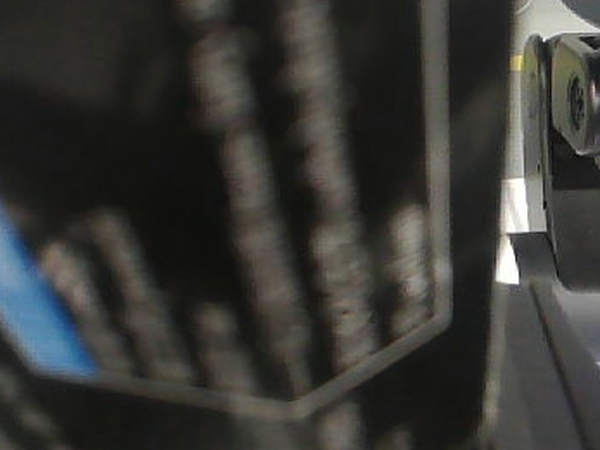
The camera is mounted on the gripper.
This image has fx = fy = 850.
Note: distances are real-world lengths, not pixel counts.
The spot at (x=424, y=334) from the spot at (x=199, y=416), distance? Reply in plain English.
Looks like 1.5 cm.
I want to know how far the spot at (x=246, y=210) is from the camera. Reply in plain English.
About 4.8 cm from the camera.
Quick one: depth of the spot at (x=308, y=326)? Reply in plain English.
Around 5.2 cm.
distance camera the spot at (x=149, y=194)
Reply in plain English.
4.8 cm from the camera.
Can you estimate how far the spot at (x=274, y=94) is from the spot at (x=246, y=210)? Reply in plain English.
Approximately 0.7 cm.
